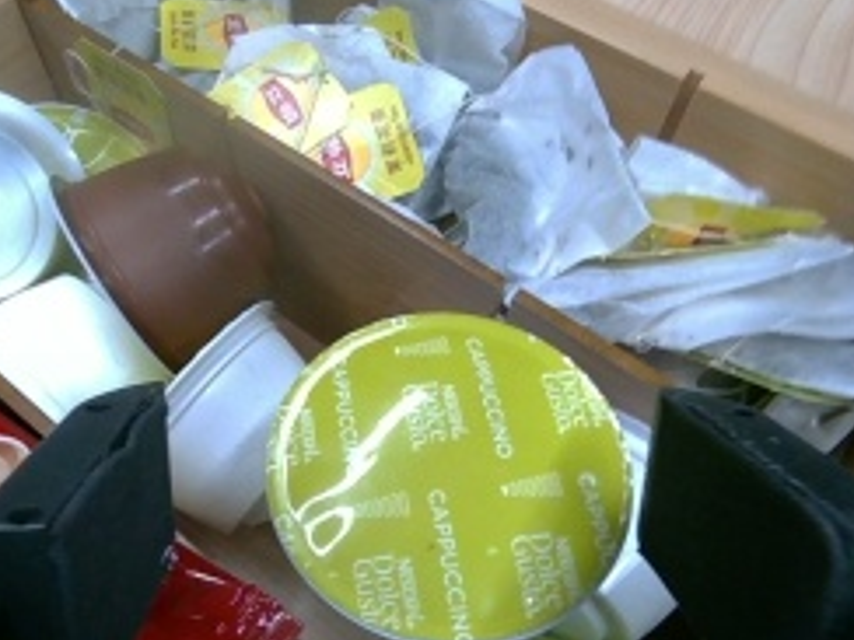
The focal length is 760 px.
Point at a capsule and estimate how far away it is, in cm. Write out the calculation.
Location: (446, 480)
Edge pixels: (267, 480), (628, 480)
Apparent size = 628 − 267 = 361 px
True size ≈ 5.2 cm
Distance from the camera = focal length × true size ÷ apparent size = 760 × 5.2 ÷ 361 = 10.9 cm
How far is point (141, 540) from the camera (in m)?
0.08
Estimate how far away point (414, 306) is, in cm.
15.4
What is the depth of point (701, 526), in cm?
8.1
